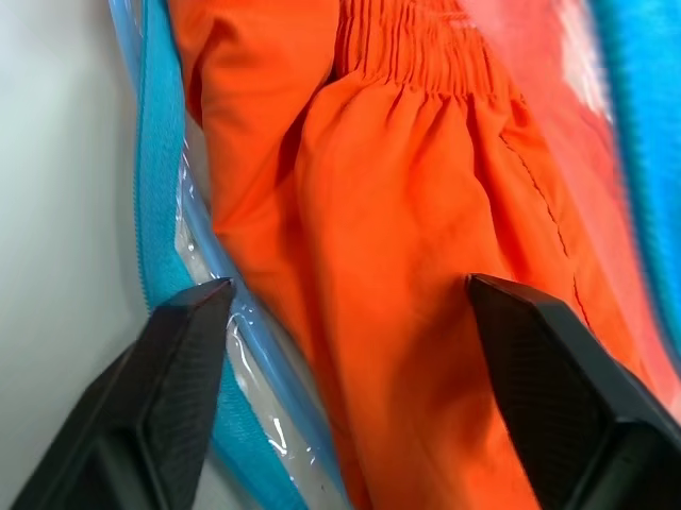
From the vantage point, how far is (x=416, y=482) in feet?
0.282

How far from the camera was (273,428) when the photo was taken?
96 millimetres

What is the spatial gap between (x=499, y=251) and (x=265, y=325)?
0.066 metres

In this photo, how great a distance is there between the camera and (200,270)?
9.8cm

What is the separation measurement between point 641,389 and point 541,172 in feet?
0.286

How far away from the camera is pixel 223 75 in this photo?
3.56 inches

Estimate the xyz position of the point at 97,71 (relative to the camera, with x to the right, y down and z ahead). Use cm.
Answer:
(-6.2, -4.8, 10.9)

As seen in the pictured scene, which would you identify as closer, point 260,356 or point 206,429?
point 206,429

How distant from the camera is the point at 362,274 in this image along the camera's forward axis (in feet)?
0.310

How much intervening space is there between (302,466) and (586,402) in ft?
0.203

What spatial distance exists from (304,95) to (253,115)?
15 millimetres

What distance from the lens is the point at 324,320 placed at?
0.302ft

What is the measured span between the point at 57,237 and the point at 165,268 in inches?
1.10

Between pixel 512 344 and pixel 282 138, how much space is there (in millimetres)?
67

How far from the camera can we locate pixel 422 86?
0.119m

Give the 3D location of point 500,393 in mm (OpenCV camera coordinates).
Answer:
(32, 27, 82)

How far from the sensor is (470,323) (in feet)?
0.326

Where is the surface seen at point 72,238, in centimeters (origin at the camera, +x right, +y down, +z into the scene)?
(-6.1, -0.4, 9.7)

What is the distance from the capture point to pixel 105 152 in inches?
4.10

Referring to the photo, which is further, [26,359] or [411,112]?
[411,112]
